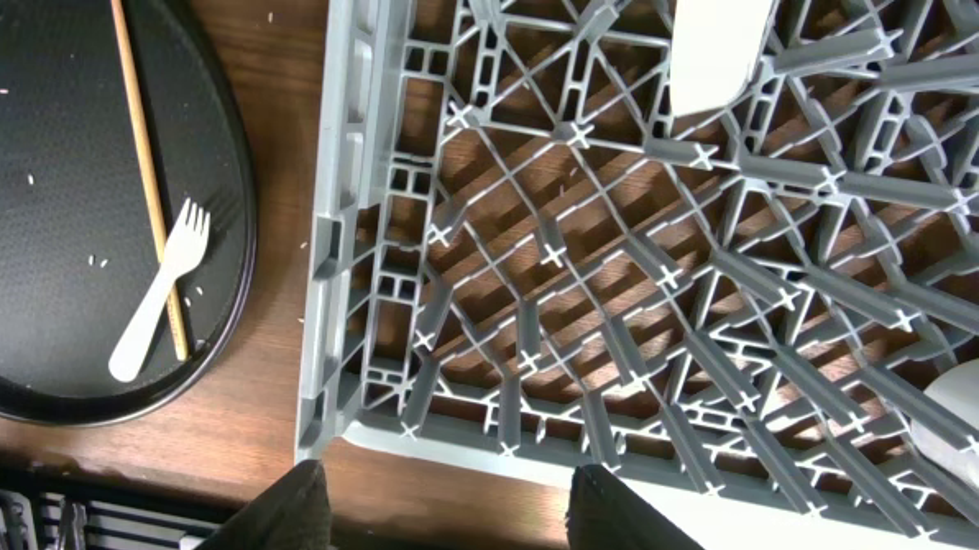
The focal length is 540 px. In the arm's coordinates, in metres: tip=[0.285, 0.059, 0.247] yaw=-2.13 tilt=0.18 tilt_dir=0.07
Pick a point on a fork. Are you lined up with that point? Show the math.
Fork: at (188, 238)
Going straight down, the gripper lands at: (493, 238)
Gap right in the image ~ -0.203 m
Gap up in the image ~ -0.004 m
Image right, in the arm's axes = (cos(yaw), sin(yaw)) = (cos(-2.13), sin(-2.13)) = (-0.531, -0.848)
Image up, in the arm's axes = (-sin(yaw), cos(yaw)) = (0.848, -0.531)
Move = gap right * image right + gap up * image up = -0.203 * (-0.531, -0.848) + (-0.004) * (0.848, -0.531) = (0.104, 0.174) m
Target = tip + move = (0.285, 0.059) + (0.104, 0.174) = (0.389, 0.233) m
Distance to move = sqrt(0.104**2 + 0.174**2) = 0.203 m
Lined up (within 0.02 m)? 0.203 >= 0.02, so no
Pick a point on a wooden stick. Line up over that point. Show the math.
Wooden stick: at (137, 115)
Going straight down, the gripper lands at: (493, 238)
Gap right in the image ~ -0.230 m
Gap up in the image ~ 0.074 m
Image right, in the arm's axes = (cos(yaw), sin(yaw)) = (cos(-2.13), sin(-2.13)) = (-0.531, -0.848)
Image up, in the arm's axes = (-sin(yaw), cos(yaw)) = (0.848, -0.531)
Move = gap right * image right + gap up * image up = -0.230 * (-0.531, -0.848) + 0.074 * (0.848, -0.531) = (0.185, 0.156) m
Target = tip + move = (0.285, 0.059) + (0.185, 0.156) = (0.470, 0.215) m
Distance to move = sqrt(0.185**2 + 0.156**2) = 0.242 m
Lined up to begin with (within 0.02 m)? 0.242 >= 0.02, so no
